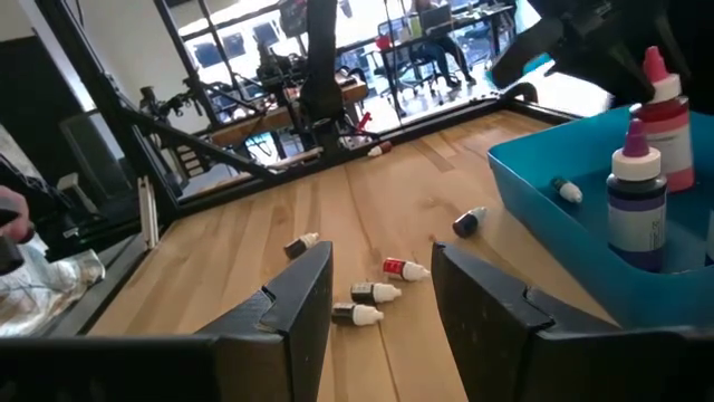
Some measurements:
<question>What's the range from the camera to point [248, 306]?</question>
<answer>6.7 cm.</answer>
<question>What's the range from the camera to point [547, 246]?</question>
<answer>33.5 cm.</answer>
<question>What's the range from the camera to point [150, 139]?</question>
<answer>72.9 cm.</answer>
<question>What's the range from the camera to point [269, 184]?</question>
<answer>76.3 cm.</answer>
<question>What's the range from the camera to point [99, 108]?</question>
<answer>65.9 cm.</answer>
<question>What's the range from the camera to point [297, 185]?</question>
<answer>71.7 cm.</answer>
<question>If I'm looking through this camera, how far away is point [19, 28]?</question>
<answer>284.6 cm.</answer>
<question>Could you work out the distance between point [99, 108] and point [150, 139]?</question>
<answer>9.8 cm.</answer>
